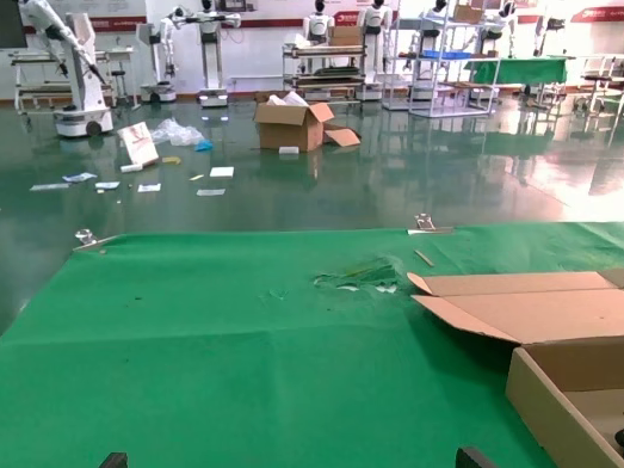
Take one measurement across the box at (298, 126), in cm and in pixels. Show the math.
Actual span ~ 54.9 cm
Opposite edges: (259, 128), (322, 126)
Span in the image = sqrt((322 - 259)**2 + (128 - 126)**2) = 63 px
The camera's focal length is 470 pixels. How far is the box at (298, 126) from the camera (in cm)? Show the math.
Distance = focal length * actual span / span in the image = 470 * 54.9 / 63 = 409.6 cm
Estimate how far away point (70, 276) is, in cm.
69.3
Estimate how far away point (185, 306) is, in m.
0.607
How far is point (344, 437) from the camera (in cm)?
40.1
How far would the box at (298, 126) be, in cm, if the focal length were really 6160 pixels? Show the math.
Distance = focal length * actual span / span in the image = 6160 * 54.9 / 63 = 5368.0 cm
